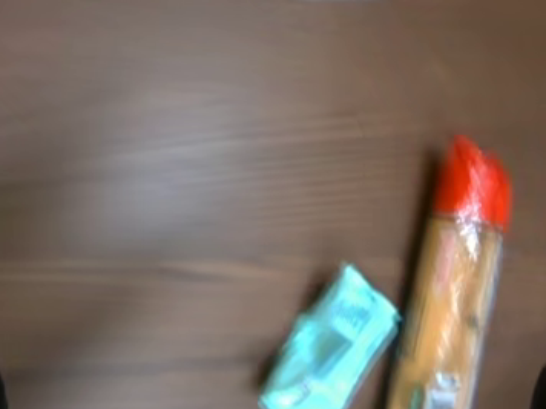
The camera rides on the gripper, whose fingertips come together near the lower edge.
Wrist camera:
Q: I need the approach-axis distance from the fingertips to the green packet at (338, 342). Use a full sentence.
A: Counting only the direction the gripper points, the green packet at (338, 342) is ahead of the jaw tips by 213 mm.
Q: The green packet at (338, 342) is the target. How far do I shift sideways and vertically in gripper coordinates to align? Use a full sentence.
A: The sideways and vertical offset from the gripper's axis to the green packet at (338, 342) is 56 mm right and 170 mm down.
